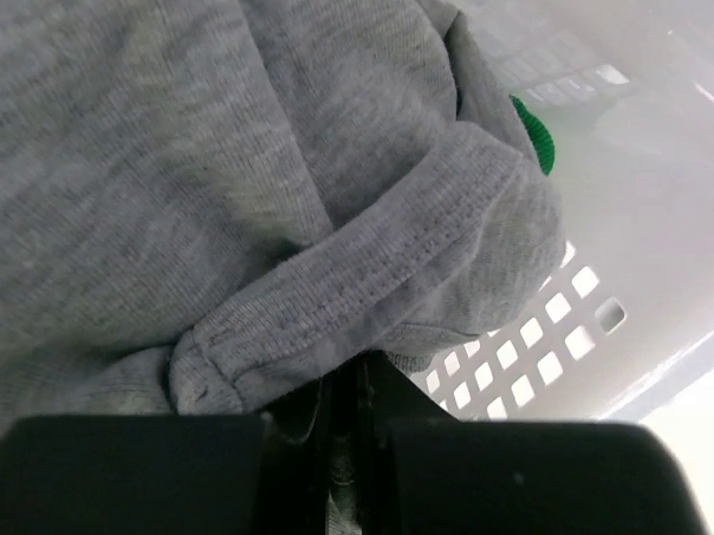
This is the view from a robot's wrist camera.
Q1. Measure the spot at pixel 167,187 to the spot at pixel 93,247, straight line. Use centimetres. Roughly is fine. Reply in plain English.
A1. approx 2cm

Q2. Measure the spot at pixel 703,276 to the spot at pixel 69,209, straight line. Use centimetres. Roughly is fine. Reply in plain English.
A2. approx 22cm

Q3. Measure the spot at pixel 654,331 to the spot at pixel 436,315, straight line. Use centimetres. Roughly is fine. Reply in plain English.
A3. approx 14cm

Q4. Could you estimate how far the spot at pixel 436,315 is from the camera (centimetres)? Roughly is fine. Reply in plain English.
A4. Estimated at 12cm.

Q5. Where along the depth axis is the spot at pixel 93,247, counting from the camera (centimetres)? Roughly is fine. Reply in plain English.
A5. That's 9cm.

